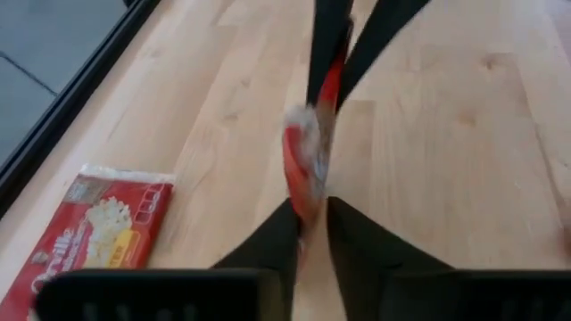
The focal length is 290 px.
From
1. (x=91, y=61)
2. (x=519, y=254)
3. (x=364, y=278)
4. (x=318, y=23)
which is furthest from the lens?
(x=91, y=61)

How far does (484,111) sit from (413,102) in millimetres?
63

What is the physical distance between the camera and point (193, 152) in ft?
0.952

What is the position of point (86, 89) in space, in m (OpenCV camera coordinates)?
(-0.253, -0.094, 0.361)

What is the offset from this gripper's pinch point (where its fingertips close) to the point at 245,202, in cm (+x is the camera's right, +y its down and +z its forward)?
(-4.7, 1.5, 14.3)

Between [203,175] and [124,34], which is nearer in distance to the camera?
[203,175]

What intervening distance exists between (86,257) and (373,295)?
0.250 meters

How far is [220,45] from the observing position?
379mm

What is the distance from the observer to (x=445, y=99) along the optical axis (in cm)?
27.9

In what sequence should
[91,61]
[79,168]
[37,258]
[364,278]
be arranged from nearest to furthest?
[364,278]
[37,258]
[79,168]
[91,61]

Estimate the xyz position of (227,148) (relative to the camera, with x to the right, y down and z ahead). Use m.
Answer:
(-0.060, -0.015, 0.287)

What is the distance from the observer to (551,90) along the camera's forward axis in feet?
0.877

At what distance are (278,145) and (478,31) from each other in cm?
26.4

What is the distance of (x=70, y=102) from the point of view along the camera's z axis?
344 mm

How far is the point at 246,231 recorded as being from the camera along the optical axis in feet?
0.781

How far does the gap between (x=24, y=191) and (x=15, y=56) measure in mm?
2575

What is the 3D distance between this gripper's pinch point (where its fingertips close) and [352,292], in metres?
0.036

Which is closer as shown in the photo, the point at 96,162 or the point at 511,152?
the point at 511,152

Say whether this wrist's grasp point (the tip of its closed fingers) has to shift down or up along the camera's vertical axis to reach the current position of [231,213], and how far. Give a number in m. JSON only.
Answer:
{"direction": "down", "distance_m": 0.024}

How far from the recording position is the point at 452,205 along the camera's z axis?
0.224m

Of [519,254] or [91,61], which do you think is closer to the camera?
[519,254]

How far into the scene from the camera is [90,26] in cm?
214.9

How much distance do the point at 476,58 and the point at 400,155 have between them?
0.499 ft

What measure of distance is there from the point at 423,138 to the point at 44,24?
293.3cm

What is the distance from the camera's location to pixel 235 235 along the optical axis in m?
0.237

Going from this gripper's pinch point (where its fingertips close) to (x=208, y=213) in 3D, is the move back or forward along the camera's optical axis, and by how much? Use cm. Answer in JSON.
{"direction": "forward", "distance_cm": 14.3}

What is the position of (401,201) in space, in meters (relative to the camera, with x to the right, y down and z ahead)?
(0.092, 0.031, 0.232)
